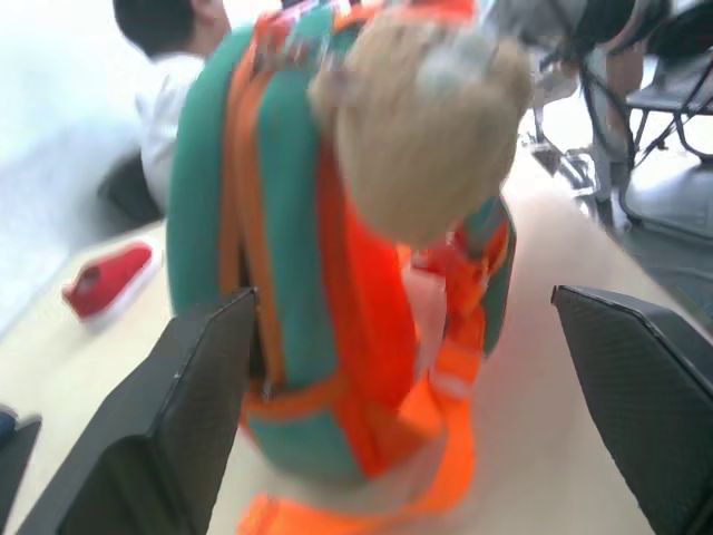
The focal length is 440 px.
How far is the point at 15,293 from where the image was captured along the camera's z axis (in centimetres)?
69.3

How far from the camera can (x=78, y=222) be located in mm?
826

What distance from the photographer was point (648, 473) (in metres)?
0.070

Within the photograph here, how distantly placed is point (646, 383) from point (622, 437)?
14mm

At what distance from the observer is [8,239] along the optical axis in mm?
705

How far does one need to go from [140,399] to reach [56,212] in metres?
0.904

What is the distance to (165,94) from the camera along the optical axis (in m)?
0.872

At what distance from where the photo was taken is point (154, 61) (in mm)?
888

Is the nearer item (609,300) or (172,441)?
(172,441)

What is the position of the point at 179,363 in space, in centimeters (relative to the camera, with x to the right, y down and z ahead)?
(-2.6, 1.4, 6.5)

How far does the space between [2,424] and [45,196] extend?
477 mm

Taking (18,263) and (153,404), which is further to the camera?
(18,263)

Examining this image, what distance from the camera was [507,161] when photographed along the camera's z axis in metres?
0.143

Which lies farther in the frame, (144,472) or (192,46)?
(192,46)

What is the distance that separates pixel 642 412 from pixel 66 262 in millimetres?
924

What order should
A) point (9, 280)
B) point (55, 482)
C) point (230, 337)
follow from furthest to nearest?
point (9, 280), point (230, 337), point (55, 482)

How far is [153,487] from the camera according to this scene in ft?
0.195

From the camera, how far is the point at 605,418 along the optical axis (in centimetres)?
8.3

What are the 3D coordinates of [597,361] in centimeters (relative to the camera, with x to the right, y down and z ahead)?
(4.8, 1.8, 8.6)

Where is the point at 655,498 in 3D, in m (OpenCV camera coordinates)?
(0.048, 0.037, 0.069)

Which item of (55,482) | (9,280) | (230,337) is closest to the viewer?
(55,482)

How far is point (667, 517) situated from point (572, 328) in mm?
40
